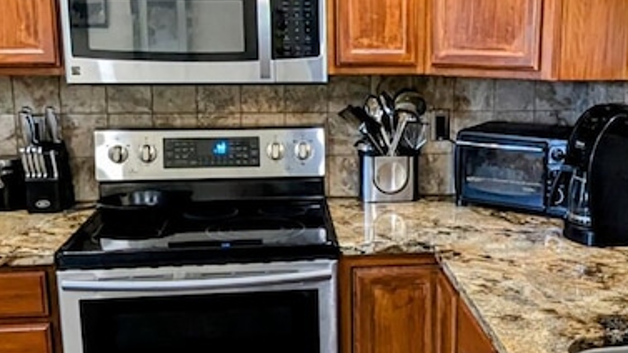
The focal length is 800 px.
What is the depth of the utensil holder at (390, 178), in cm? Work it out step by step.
Edge pixels: (359, 178), (415, 178)
Physical size ≈ 20.3 cm
Size in the image = 415 − 359 = 56 px
Distance from the camera = focal length × physical size ÷ size in the image = 800 × 20.3 ÷ 56 = 290.0 cm
